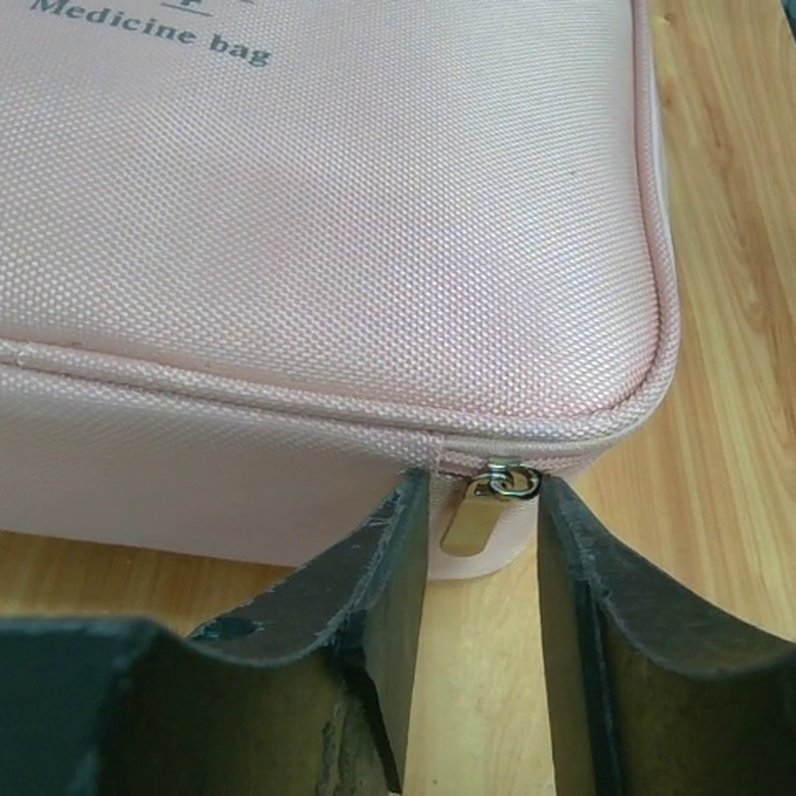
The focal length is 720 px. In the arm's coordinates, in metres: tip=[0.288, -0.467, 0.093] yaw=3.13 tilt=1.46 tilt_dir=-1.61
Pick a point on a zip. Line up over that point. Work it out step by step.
Zip: pixel (503, 485)
Going straight down, the gripper lands at: (482, 488)
Offset right in the picture ≈ 0.002 m
Offset up in the picture ≈ -0.004 m
Picture right, in the arm's axes = (cos(yaw), sin(yaw)) = (cos(3.13), sin(3.13)) = (-1.000, 0.012)
Picture up, in the arm's axes = (-sin(yaw), cos(yaw)) = (-0.012, -1.000)
Move = offset right * picture right + offset up * picture up = 0.002 * (-1.000, 0.012) + (-0.004) * (-0.012, -1.000) = (-0.002, 0.004) m
New position = tip + move = (0.288, -0.467) + (-0.002, 0.004) = (0.286, -0.463) m
Distance to move = sqrt((-0.002)^2 + 0.004^2) = 0.004 m
Lined up before the move (within 0.02 m)? 0.004 < 0.02, so yes
